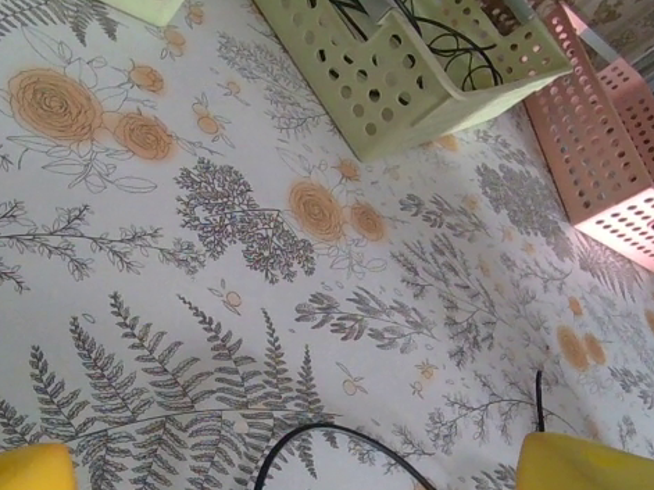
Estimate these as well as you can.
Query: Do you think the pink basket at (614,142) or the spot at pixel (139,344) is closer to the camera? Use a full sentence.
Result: Looking at the pink basket at (614,142) and the spot at pixel (139,344), the camera sits closer to the spot at pixel (139,344).
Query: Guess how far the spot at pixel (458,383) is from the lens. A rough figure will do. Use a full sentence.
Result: The distance between the lens and the spot at pixel (458,383) is 32 centimetres.
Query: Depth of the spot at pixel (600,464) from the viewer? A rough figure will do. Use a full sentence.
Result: From the lens, the spot at pixel (600,464) is about 8 centimetres away.
